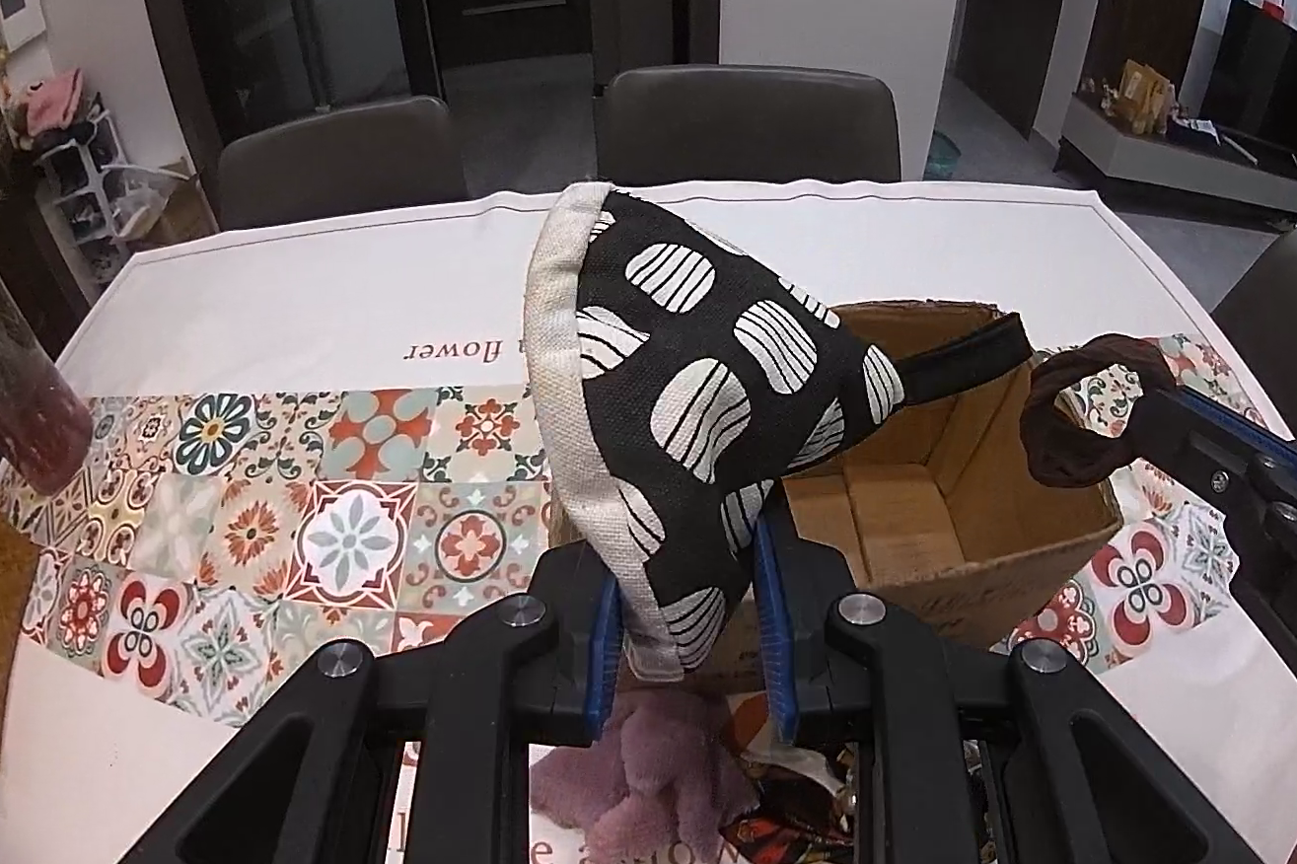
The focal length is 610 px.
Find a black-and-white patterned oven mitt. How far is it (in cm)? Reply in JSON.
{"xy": [687, 378], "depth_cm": 9.9}
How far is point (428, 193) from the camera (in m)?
0.694
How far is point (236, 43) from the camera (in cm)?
123.8
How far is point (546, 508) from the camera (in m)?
0.391
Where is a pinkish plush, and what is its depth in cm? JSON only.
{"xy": [655, 783], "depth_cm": 22.2}
